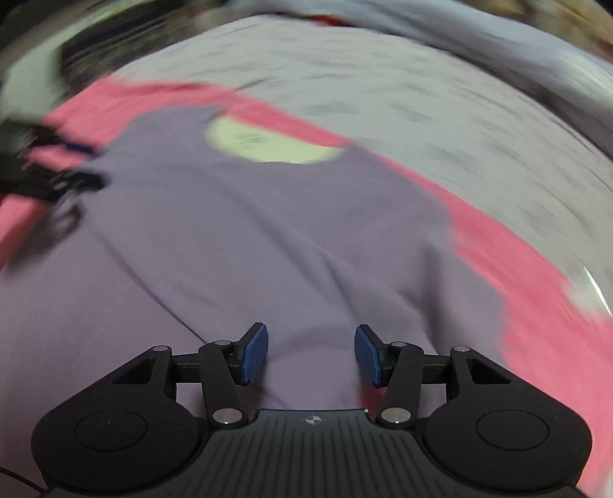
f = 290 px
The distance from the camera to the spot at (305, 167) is 24.6 centimetres.
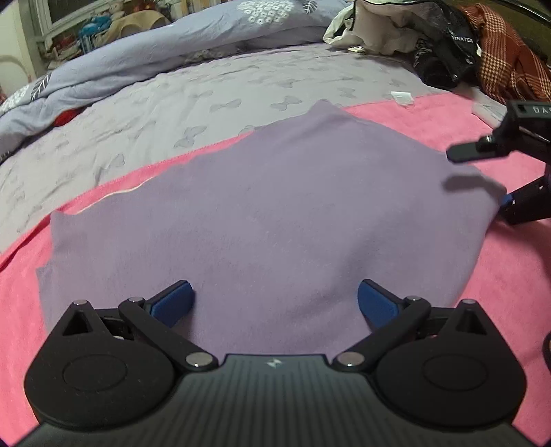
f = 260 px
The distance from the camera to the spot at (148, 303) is 9.8 centimetres.
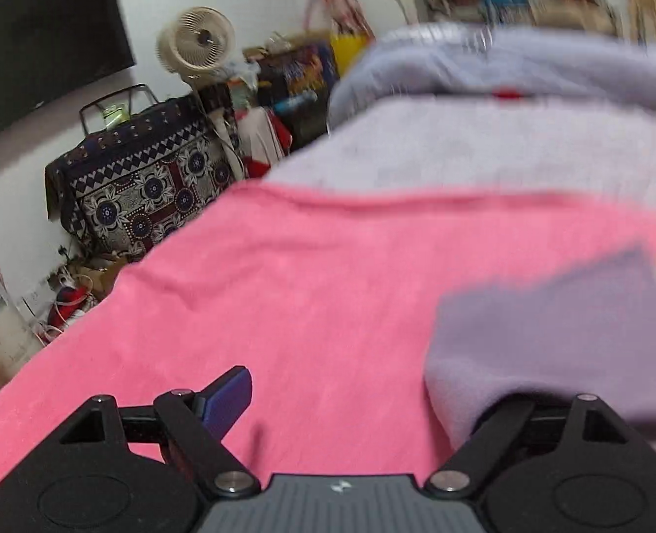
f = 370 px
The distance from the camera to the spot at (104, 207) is 100.4 centimetres.
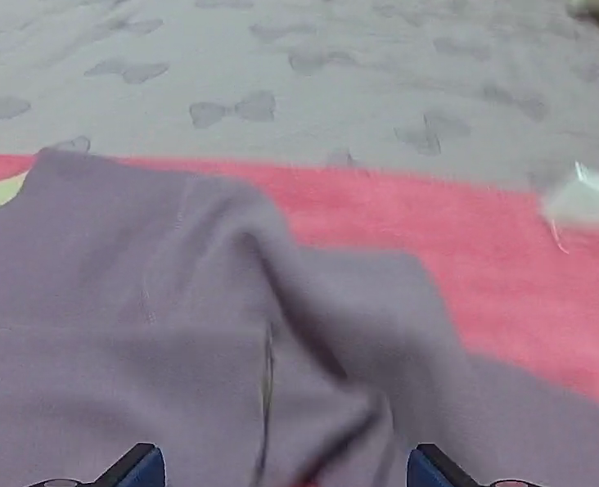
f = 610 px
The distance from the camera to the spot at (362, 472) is 17.1 centimetres.
